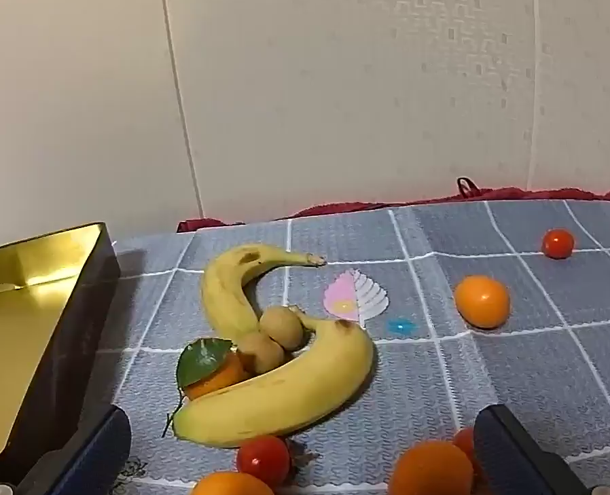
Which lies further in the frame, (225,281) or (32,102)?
(32,102)

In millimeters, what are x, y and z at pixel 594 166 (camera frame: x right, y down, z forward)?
(373, -112, 438)

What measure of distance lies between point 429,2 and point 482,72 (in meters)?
0.095

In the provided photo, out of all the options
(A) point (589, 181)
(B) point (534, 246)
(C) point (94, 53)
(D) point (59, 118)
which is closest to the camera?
(B) point (534, 246)

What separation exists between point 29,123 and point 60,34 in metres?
0.117

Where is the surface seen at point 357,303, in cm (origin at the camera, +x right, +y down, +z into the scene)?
(3.9, 4.2, 30.7)

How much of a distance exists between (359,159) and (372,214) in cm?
6.6

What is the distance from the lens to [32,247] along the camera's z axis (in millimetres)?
362

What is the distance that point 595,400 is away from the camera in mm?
195

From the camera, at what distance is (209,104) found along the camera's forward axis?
0.421 m

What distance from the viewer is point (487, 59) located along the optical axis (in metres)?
0.388

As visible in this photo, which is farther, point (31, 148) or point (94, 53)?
point (31, 148)

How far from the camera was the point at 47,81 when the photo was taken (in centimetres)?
39.3

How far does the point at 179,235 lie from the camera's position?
43.8 centimetres

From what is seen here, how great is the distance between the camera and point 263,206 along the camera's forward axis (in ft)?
1.563

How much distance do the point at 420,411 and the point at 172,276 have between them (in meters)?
0.243

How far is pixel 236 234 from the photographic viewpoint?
16.67 inches

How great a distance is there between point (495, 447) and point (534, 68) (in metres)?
0.447

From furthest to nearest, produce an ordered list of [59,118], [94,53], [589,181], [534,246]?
1. [589,181]
2. [59,118]
3. [94,53]
4. [534,246]

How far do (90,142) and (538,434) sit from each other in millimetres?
506

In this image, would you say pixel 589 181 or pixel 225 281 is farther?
pixel 589 181

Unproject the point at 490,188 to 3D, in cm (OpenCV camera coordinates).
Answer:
(22.1, -7.3, 46.0)

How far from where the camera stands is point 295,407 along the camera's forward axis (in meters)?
0.197
